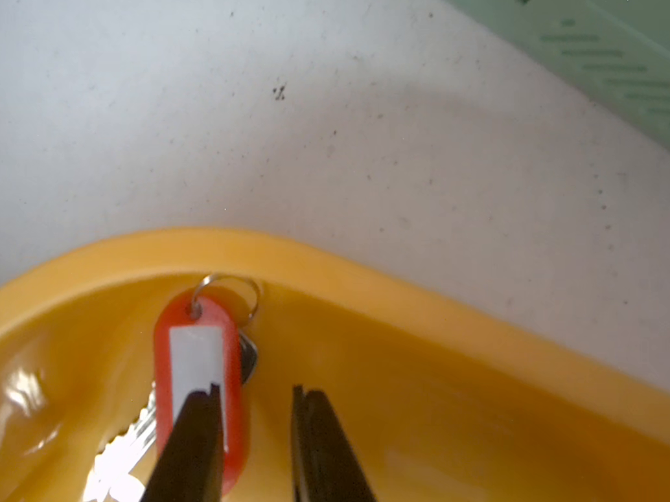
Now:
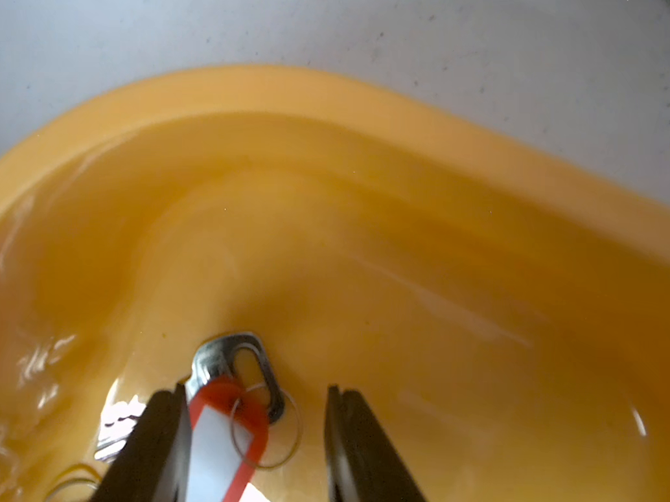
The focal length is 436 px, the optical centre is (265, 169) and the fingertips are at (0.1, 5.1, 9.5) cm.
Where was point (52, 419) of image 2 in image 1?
out of view
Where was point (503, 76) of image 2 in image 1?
[449, 169]
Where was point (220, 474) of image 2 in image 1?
out of view
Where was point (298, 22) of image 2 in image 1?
[256, 123]
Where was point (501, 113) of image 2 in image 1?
[450, 203]
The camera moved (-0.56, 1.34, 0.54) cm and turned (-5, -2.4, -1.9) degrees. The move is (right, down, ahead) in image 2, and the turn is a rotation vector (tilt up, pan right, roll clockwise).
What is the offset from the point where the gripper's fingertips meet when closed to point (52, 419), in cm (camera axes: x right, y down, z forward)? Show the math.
Match in image 1: out of view, so can't triangulate
Depth ≈ 11.2 cm
Right of the camera ≈ -5.5 cm
Down from the camera ≈ 6.0 cm
From the fingertips = (right, down, depth) - fingertips = (-5.5, 6.0, 11.2) - (0.1, 5.1, 9.5) = (-5.6, 0.9, 1.7) cm
Between the fingers? no
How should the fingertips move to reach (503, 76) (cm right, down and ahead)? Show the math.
Match in image 1: (449, 169)
Lens distortion: small, but non-square pixels can throw off triangulation
Depth ≈ 11.2 cm
Right of the camera ≈ 6.2 cm
Down from the camera ≈ -2.2 cm
From the fingertips = (right, down, depth) - fingertips = (6.2, -2.2, 11.2) - (0.1, 5.1, 9.5) = (6.1, -7.3, 1.7) cm
Between the fingers? no
